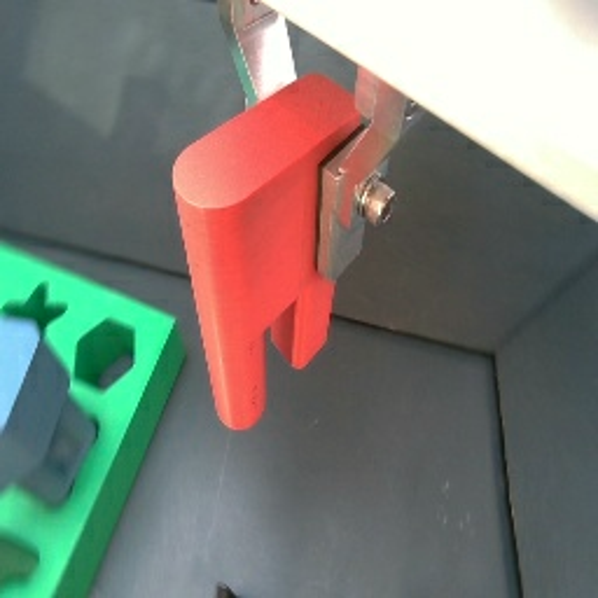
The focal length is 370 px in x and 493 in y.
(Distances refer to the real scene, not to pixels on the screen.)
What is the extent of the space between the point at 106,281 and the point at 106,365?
3.30 inches

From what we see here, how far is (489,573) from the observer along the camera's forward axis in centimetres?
29.5

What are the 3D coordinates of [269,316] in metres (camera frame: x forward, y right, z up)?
(0.140, -0.008, -0.005)

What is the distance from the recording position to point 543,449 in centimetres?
30.9

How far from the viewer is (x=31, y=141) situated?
0.39 m

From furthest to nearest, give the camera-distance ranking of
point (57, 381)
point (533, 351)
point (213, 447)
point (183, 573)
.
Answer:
point (533, 351), point (213, 447), point (183, 573), point (57, 381)

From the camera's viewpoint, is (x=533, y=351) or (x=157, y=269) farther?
(x=157, y=269)

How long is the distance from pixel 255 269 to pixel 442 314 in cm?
30.3

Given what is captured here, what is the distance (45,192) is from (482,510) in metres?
0.50

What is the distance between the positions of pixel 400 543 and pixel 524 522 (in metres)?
0.10

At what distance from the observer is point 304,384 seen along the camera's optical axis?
0.36 metres

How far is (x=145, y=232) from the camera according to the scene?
39.4cm

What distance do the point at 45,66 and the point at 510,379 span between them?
52.6 cm

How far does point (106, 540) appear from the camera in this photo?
0.932 feet

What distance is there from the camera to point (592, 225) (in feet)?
1.12

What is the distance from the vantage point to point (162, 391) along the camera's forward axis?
327 mm

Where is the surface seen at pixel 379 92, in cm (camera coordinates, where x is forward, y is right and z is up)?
(10.3, 2.5, 4.4)

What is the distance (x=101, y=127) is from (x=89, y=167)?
35 mm

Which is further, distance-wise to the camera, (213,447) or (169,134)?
(169,134)

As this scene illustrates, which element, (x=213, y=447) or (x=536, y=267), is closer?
(x=213, y=447)

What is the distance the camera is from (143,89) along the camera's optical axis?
367 millimetres

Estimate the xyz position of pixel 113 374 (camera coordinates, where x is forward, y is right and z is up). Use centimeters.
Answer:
(34.6, -17.1, -5.4)

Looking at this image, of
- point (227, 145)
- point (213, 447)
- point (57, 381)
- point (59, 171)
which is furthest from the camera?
point (59, 171)
